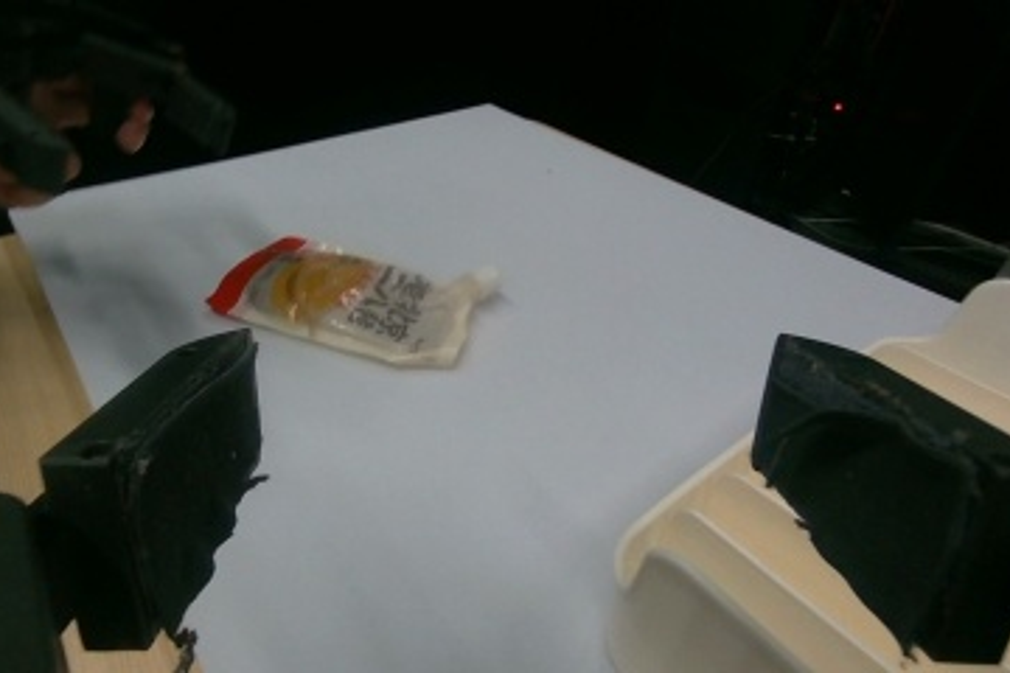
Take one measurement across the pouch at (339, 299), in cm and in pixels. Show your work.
Physical size ~ 16.1 cm
Endpoints: (223, 280), (469, 322)
Size in the image = sqrt((469 - 223)**2 + (322 - 280)**2) = 250 px
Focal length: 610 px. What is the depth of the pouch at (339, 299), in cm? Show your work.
Depth = focal length * physical size / size in the image = 610 * 16.1 / 250 = 39.3 cm
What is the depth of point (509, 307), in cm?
39.7
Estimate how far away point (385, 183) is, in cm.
54.1
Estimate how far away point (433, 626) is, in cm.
22.9
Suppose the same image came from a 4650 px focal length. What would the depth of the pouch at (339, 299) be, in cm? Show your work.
Depth = focal length * physical size / size in the image = 4650 * 16.1 / 250 = 299.5 cm
